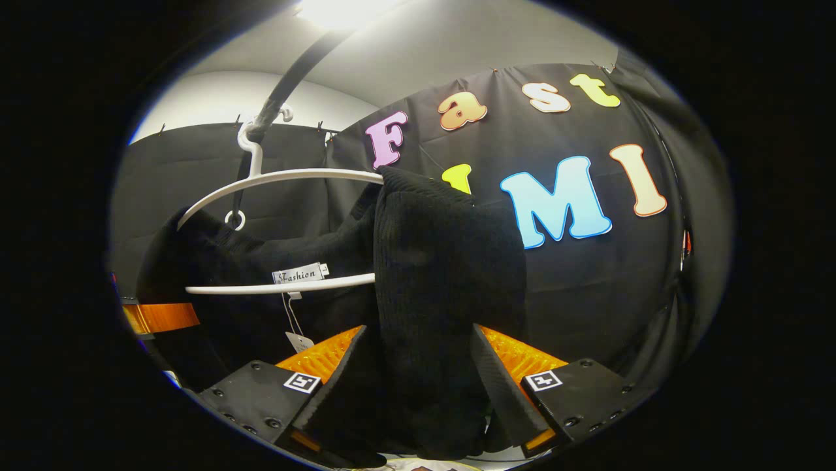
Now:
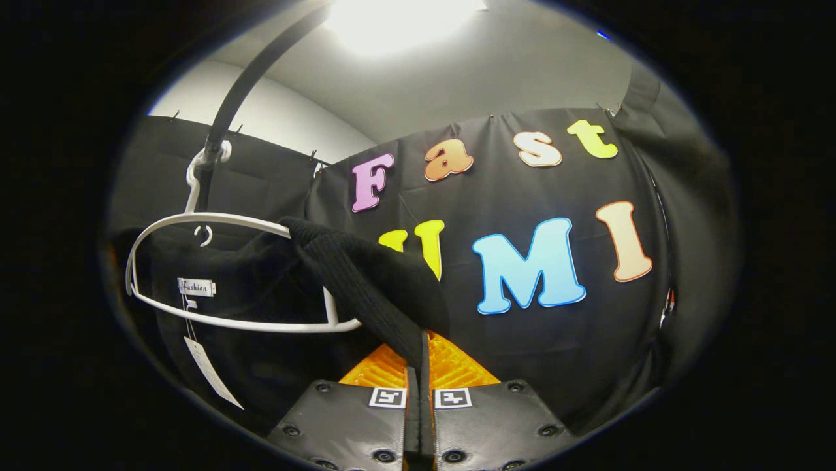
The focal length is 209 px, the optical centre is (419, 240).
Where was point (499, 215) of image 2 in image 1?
[521, 156]
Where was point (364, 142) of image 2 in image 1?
[368, 108]
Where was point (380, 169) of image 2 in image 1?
[394, 126]
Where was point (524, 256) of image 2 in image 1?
[550, 191]
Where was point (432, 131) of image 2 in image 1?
[439, 87]
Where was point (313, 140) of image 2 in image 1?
[316, 113]
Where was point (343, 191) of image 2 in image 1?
[360, 153]
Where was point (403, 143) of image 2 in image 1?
[413, 100]
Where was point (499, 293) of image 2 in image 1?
[533, 227]
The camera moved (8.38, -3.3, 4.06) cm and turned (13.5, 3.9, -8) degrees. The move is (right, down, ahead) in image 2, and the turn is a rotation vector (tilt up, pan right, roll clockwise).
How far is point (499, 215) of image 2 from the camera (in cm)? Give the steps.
Match in image 1: (521, 156)
Lens distortion: too large to triangulate
Depth ≈ 66.5 cm
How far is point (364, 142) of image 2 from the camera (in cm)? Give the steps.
Match in image 1: (368, 108)
Lens distortion: too large to triangulate
Depth ≈ 240.0 cm
